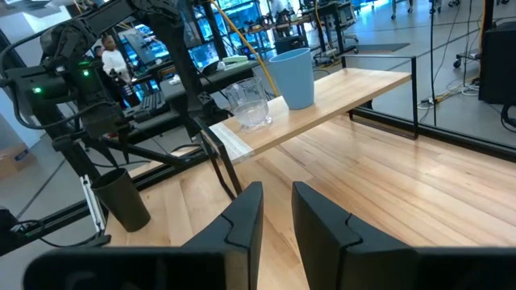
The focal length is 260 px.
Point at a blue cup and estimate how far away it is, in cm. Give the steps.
Pixel: (291, 64)
Edge pixels: (288, 51), (300, 109)
Size in the image = sqrt((300 - 288)^2 + (109 - 51)^2) = 59 px
Actual size: about 11.7 cm
Distance = focal length * actual size / size in the image = 260 * 11.7 / 59 = 51.6 cm
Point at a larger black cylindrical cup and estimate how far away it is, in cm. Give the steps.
Pixel: (114, 188)
Edge pixels: (105, 174), (140, 227)
Size in the image = sqrt((140 - 105)^2 + (227 - 174)^2) = 64 px
Actual size: about 14.1 cm
Distance = focal length * actual size / size in the image = 260 * 14.1 / 64 = 57.3 cm
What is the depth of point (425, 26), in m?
3.882
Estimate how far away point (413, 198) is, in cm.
43.0
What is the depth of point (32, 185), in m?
3.087
